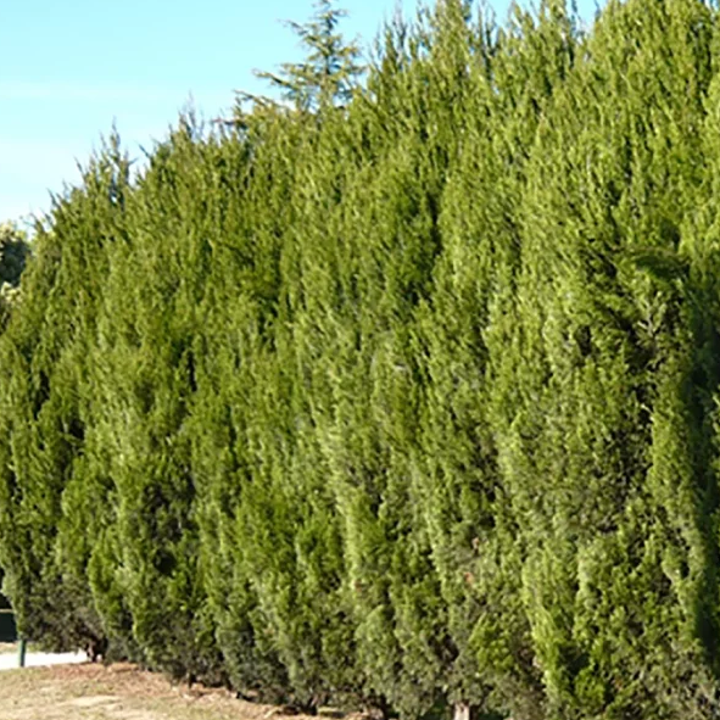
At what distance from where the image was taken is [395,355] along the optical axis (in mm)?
8504

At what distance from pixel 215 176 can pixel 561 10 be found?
369 centimetres

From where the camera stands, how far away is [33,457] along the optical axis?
12.4m

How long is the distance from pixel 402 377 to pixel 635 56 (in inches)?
92.7

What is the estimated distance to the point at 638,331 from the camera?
22.8 ft

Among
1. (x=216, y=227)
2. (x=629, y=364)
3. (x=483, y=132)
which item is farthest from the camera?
(x=216, y=227)

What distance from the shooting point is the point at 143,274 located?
450 inches

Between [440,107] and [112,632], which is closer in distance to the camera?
[440,107]

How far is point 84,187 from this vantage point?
12.9 m

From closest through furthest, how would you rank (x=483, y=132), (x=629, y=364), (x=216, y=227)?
(x=629, y=364), (x=483, y=132), (x=216, y=227)

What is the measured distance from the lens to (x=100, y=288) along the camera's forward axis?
40.3ft

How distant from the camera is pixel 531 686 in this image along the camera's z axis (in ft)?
25.5

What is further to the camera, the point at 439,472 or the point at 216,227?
the point at 216,227

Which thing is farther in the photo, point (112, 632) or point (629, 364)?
point (112, 632)

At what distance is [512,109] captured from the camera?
27.6 feet

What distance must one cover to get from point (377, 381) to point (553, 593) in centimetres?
207

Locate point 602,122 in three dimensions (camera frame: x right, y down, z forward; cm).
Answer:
(127, -125, 724)

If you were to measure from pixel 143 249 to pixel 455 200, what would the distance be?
4.07 meters

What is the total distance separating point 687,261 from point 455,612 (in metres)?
2.61

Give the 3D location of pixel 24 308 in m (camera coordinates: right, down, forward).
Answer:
(-3.19, -0.49, 13.05)

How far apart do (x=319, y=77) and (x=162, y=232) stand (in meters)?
17.4

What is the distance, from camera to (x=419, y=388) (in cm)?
836

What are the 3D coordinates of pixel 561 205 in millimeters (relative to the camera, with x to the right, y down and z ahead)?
(1057, -813, 7230)
